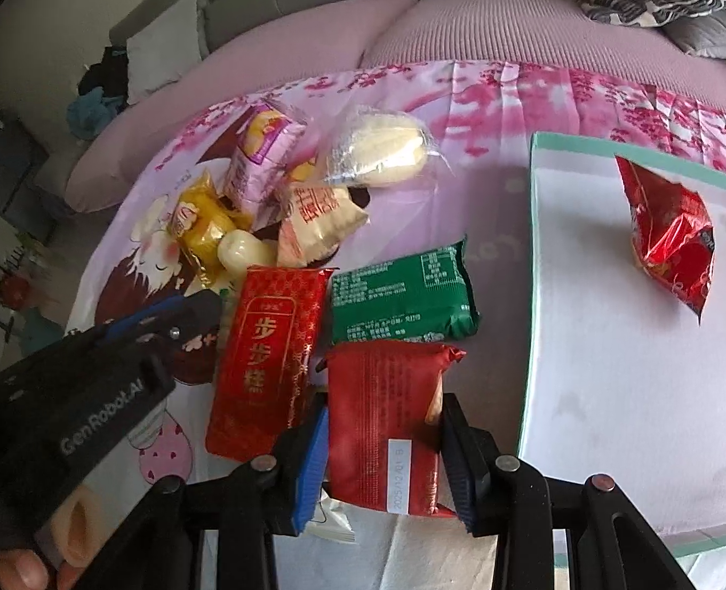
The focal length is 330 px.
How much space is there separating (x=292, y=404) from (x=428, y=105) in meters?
0.27

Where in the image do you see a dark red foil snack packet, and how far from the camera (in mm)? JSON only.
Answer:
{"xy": [383, 431], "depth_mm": 104}

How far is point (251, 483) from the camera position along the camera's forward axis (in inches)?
2.63

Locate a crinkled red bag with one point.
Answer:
(669, 244)

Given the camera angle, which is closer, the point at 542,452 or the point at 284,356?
the point at 542,452

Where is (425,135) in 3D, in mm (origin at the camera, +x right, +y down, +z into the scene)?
(40, -106, 195)

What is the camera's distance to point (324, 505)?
0.441 feet

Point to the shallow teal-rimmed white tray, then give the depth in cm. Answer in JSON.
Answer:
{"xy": [615, 393], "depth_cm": 12.0}

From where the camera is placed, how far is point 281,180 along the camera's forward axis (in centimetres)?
22.9

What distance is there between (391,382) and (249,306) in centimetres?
10.7

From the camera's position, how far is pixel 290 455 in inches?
3.20

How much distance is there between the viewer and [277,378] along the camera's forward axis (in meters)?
0.16

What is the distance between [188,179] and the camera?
326 mm

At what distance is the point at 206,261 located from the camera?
224 millimetres

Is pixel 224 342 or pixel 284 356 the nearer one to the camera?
pixel 284 356

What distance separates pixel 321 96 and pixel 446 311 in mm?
312

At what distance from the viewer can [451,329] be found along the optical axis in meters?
0.15

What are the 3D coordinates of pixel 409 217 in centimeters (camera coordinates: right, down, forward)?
(3.0, -5.0, 20.7)

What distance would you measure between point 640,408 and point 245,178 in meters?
0.29

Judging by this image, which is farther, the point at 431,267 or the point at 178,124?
the point at 178,124
